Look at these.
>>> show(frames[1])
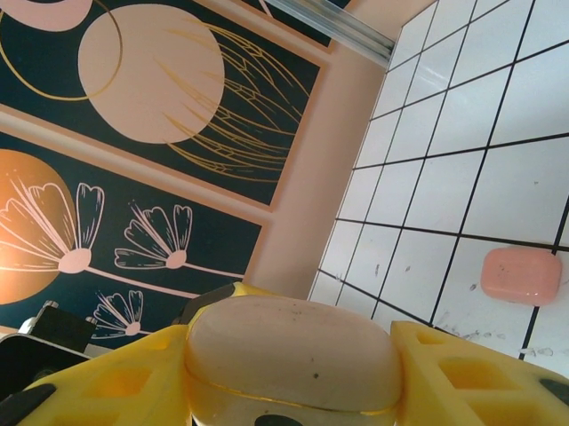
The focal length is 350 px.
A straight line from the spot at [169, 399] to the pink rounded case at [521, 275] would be 28.9 centimetres long.
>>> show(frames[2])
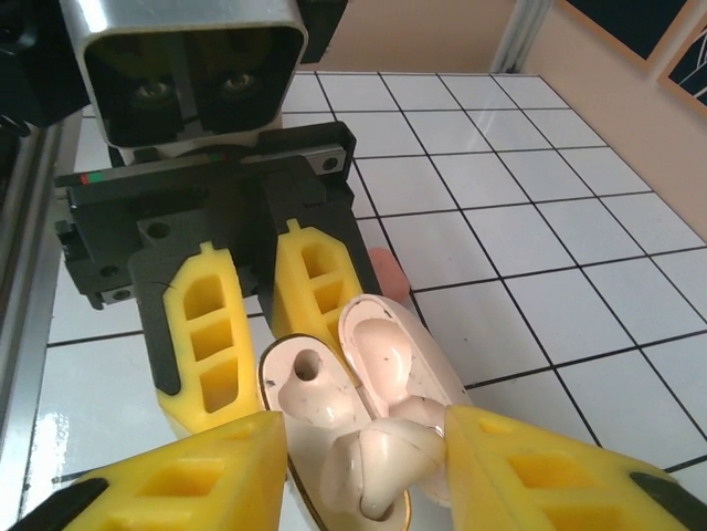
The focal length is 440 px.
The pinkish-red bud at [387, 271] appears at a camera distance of 39.4 centimetres.
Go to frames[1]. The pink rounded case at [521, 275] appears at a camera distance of 27.2 centimetres.
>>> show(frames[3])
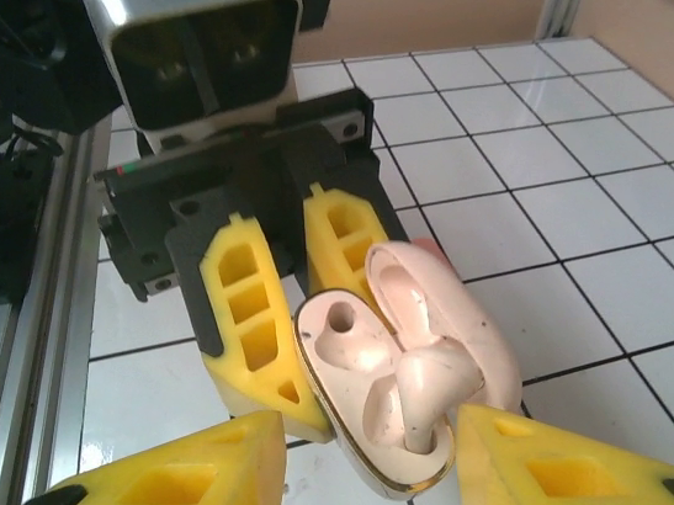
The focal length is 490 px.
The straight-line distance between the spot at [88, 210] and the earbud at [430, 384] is 46.3 centimetres.
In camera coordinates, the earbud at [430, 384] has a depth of 9.9 centimetres.
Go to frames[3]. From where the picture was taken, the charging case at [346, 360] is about 12.0 centimetres away.
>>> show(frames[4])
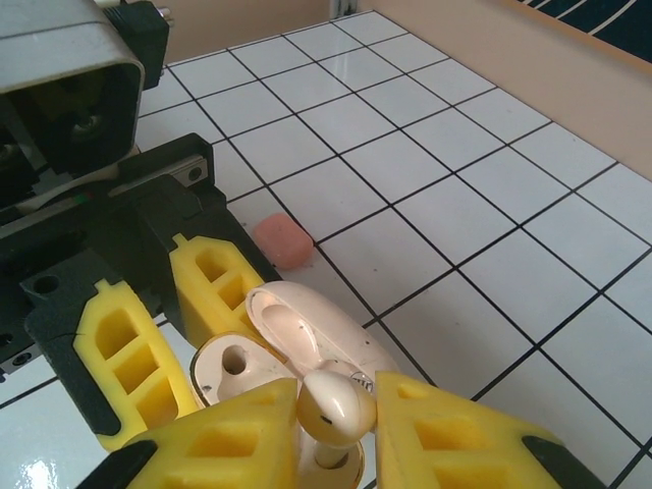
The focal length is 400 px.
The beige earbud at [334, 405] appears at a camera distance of 8.3 centimetres.
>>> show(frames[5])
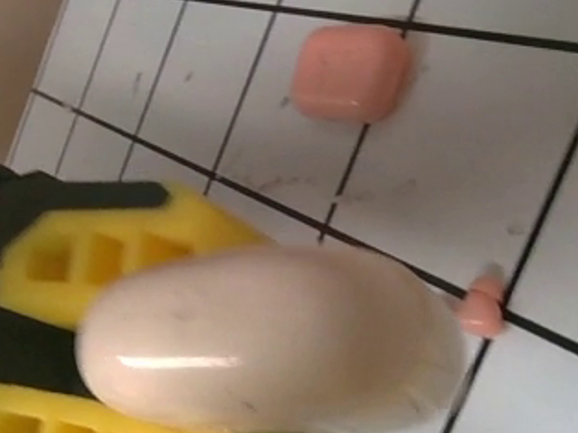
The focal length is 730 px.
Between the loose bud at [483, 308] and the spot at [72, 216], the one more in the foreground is the spot at [72, 216].
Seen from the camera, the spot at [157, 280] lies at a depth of 10.2 centimetres.
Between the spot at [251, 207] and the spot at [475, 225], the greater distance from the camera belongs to the spot at [251, 207].
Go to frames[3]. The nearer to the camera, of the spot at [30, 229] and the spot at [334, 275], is the spot at [334, 275].
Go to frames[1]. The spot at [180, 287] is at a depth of 66.5 centimetres.
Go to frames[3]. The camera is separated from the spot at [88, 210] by 47.7 centimetres.
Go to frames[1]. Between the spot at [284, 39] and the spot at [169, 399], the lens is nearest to the spot at [169, 399].
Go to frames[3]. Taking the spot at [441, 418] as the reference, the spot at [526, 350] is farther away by 26.7 centimetres.
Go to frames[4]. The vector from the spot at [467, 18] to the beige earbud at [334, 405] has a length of 67.5 centimetres.
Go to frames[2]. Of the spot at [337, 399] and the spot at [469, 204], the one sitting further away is the spot at [469, 204].
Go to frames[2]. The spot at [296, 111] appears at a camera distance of 56.9 centimetres.
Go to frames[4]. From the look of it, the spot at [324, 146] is 50.3 centimetres from the camera.
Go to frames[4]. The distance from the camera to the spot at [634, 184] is 48.3 centimetres.
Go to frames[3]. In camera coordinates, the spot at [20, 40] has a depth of 21.2 centimetres.
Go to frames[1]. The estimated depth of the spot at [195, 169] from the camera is 66.4 centimetres.
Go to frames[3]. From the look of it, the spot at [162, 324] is 38.8 centimetres from the camera.
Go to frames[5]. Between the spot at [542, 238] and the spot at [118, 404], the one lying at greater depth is the spot at [542, 238].
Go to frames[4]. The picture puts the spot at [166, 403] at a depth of 11.0 centimetres.
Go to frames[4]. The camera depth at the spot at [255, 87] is 57.5 centimetres.
